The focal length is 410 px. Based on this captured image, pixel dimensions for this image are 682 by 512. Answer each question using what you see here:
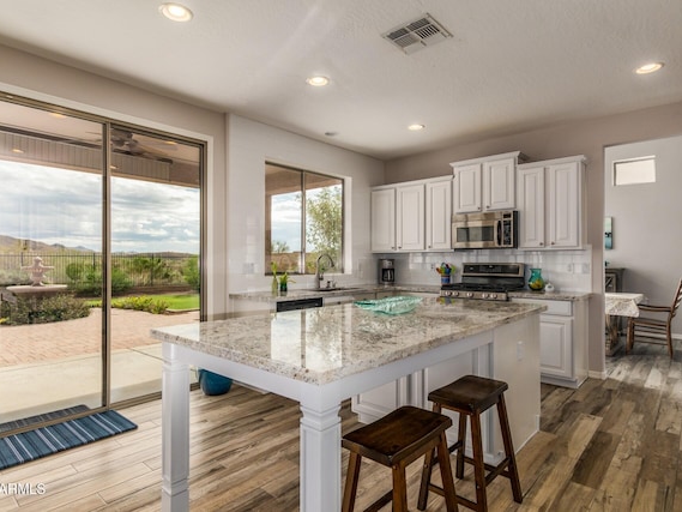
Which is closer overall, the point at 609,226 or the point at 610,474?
the point at 610,474

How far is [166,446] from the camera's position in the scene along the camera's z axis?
181 centimetres

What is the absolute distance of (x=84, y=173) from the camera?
325cm

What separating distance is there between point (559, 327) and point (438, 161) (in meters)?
2.60

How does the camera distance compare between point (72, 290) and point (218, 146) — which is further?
point (218, 146)

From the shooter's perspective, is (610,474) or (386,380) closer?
(386,380)

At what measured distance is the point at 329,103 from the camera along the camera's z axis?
379cm

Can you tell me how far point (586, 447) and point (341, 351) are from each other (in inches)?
85.8

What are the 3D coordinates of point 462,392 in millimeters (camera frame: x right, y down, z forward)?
(585, 659, 1990)

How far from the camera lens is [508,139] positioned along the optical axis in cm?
479

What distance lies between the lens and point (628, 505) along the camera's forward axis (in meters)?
2.03

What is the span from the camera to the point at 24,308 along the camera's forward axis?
296cm

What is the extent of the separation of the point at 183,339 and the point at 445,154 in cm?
452

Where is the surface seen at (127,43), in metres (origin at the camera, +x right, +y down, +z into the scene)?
(-1.40, -1.40, 2.73)

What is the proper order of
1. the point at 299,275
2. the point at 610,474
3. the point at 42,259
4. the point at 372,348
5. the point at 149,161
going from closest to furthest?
the point at 372,348 → the point at 610,474 → the point at 42,259 → the point at 149,161 → the point at 299,275

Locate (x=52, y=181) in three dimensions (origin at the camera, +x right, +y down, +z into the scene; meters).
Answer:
(-2.14, -0.55, 3.08)

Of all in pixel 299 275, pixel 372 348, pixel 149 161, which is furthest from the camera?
pixel 299 275

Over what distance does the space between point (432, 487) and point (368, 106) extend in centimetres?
316

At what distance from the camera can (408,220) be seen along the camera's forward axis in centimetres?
543

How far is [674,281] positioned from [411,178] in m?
4.31

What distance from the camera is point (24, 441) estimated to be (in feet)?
9.05

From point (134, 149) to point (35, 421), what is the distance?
222 centimetres

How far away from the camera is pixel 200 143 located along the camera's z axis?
399cm
